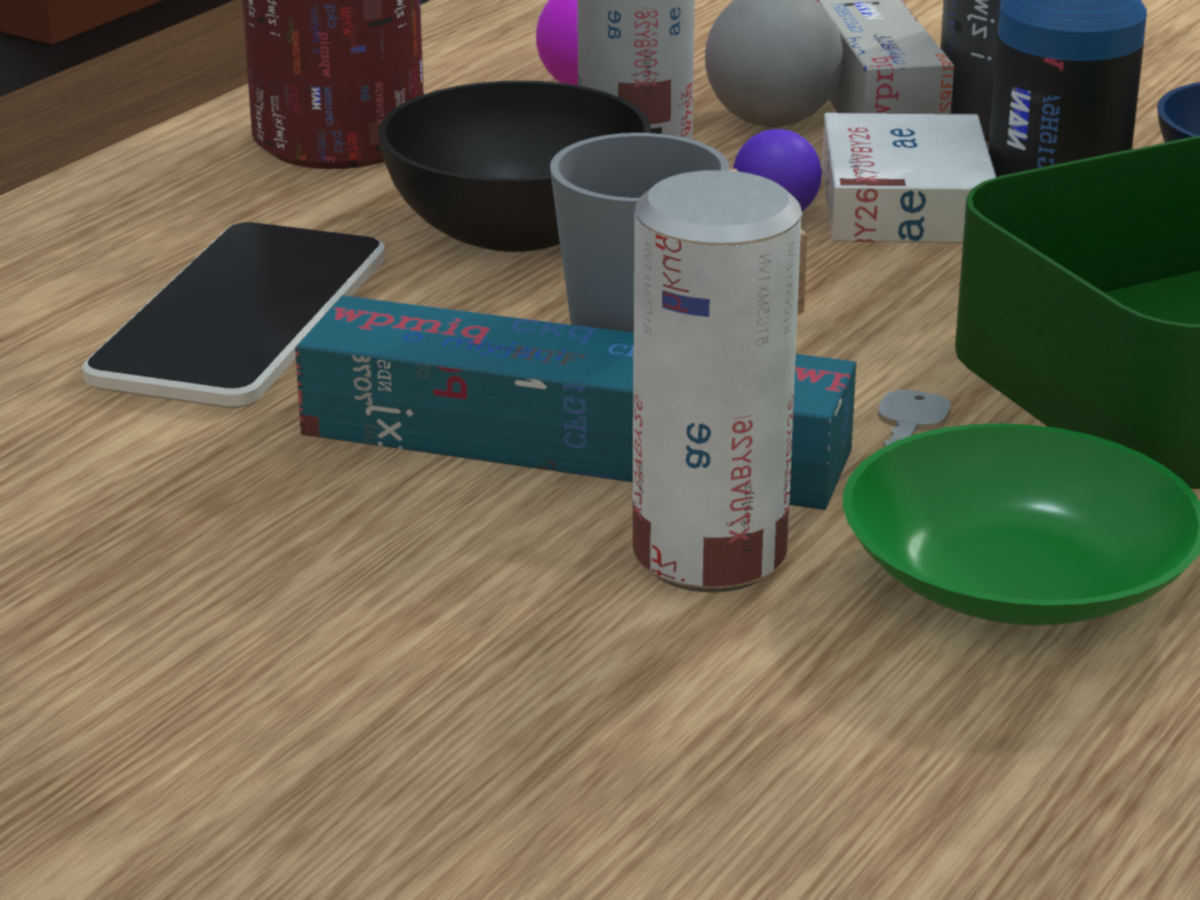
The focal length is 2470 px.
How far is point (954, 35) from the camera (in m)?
1.173
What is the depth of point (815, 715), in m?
0.768
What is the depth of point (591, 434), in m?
0.891
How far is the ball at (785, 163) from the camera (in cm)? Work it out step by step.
Real size: about 3.7 cm
Edge pixels: (748, 140), (819, 185)
Size in the image = sqrt((819 - 748)^2 + (185 - 140)^2) = 84 px
Distance = focal length * real size / size in the image = 2470 * 3.7 / 84 = 108.8 cm
